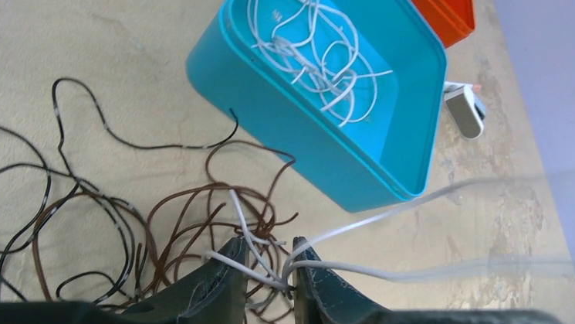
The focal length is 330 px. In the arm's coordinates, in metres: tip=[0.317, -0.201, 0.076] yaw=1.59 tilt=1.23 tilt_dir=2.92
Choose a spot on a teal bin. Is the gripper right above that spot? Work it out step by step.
Teal bin: at (364, 160)
Going straight down, the gripper lands at: (210, 259)
Gap right in the picture ≈ 0.078 m
Gap up in the picture ≈ 0.065 m
Picture right, in the arm's axes = (cos(yaw), sin(yaw)) = (cos(1.59), sin(1.59)) = (-0.019, 1.000)
Picture up, in the arm's axes = (-sin(yaw), cos(yaw)) = (-1.000, -0.019)
Move = gap right × picture right + gap up × picture up = 0.078 × (-0.019, 1.000) + 0.065 × (-1.000, -0.019) = (-0.066, 0.077) m
Target = tip + move = (0.317, -0.201) + (-0.066, 0.077) = (0.251, -0.124) m
Length of the move = √((-0.066)² + 0.077²) = 0.101 m
Lined up (within 0.02 m)? 0.101 ≥ 0.02, so no
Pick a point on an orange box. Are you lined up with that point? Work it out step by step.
Orange box: at (448, 15)
Going straight down, the gripper lands at: (210, 259)
Gap right in the picture ≈ 0.221 m
Gap up in the picture ≈ 0.268 m
Picture right, in the arm's axes = (cos(yaw), sin(yaw)) = (cos(1.59), sin(1.59)) = (-0.019, 1.000)
Picture up, in the arm's axes = (-sin(yaw), cos(yaw)) = (-1.000, -0.019)
Move = gap right × picture right + gap up × picture up = 0.221 × (-0.019, 1.000) + 0.268 × (-1.000, -0.019) = (-0.272, 0.216) m
Target = tip + move = (0.317, -0.201) + (-0.272, 0.216) = (0.045, 0.015) m
Length of the move = √((-0.272)² + 0.216²) = 0.347 m
Lined up (within 0.02 m)? 0.347 ≥ 0.02, so no
